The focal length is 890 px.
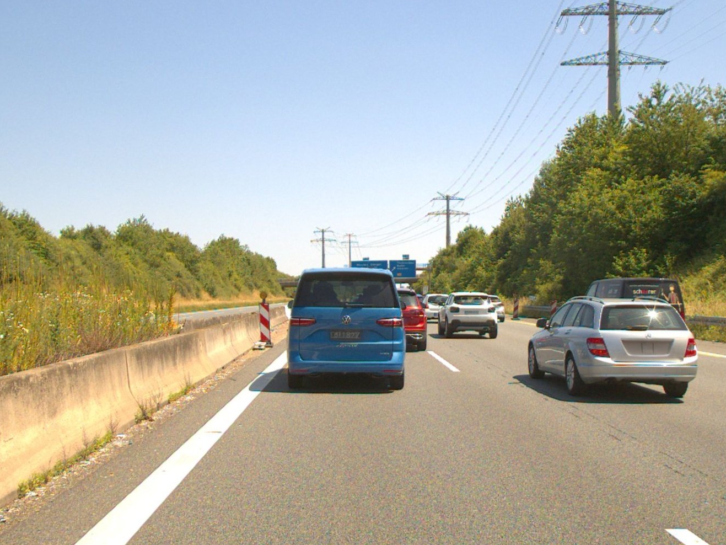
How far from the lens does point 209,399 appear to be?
496 inches

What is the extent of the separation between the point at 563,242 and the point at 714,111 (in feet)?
43.8

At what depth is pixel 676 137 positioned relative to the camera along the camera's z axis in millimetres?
58522

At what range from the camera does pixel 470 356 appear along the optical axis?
2160cm

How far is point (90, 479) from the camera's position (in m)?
7.25

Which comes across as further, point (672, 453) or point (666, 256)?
point (666, 256)

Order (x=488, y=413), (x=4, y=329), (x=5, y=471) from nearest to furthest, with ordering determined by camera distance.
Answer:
1. (x=5, y=471)
2. (x=4, y=329)
3. (x=488, y=413)

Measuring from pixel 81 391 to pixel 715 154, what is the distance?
166ft

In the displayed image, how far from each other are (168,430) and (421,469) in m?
3.28

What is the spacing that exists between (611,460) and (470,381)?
726 cm

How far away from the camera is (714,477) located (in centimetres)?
735

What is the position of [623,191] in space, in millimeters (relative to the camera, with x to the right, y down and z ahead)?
(16145, -4815, 55195)

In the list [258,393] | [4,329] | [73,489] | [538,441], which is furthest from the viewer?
[258,393]

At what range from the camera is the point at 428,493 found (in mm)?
6827

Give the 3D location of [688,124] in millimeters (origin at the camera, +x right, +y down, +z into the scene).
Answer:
(21553, -9276, 58853)

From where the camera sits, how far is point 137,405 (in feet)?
34.3

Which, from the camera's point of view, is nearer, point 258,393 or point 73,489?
point 73,489

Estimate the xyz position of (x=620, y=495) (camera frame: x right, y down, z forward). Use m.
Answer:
(2.00, 1.65, 6.87)

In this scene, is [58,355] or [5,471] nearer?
[5,471]

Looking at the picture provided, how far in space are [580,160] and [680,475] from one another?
68.9m

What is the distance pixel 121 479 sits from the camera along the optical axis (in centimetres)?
718

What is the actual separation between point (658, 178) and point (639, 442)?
53.0 metres

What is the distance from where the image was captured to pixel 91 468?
25.3ft
